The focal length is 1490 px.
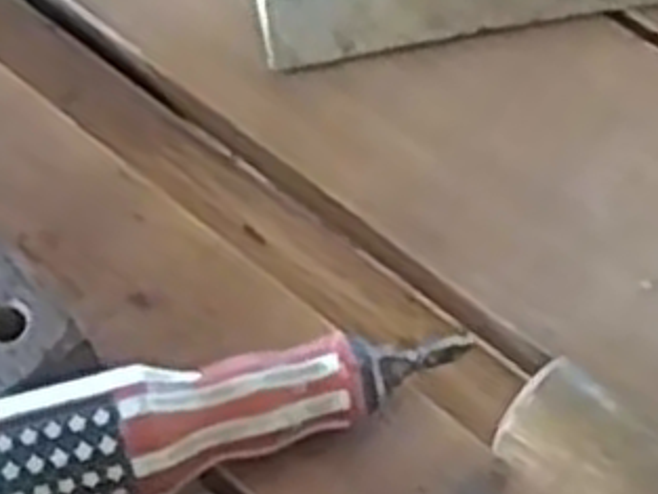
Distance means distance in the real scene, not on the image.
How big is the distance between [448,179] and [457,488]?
107 millimetres

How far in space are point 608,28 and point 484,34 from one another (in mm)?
41

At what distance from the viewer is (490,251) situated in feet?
1.433

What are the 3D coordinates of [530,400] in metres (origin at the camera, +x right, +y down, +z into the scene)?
(0.052, 0.039, 0.379)

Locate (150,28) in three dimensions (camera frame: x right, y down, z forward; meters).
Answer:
(-0.060, -0.074, 0.506)

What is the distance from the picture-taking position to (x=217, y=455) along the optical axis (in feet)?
1.248

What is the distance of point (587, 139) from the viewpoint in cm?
45.7

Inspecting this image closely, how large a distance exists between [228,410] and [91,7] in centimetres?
19.3

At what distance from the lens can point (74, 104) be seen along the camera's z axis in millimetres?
496

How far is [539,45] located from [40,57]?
0.568 ft

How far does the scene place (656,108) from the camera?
0.462m

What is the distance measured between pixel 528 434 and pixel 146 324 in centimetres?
11.6

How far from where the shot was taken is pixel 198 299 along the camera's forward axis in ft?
1.417

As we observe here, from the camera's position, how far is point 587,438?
1.214 feet

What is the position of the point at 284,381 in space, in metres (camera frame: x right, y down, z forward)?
(-0.011, 0.035, 0.384)

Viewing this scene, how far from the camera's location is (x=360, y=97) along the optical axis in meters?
0.476

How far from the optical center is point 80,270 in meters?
0.438

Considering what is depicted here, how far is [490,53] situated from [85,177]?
13.6 cm
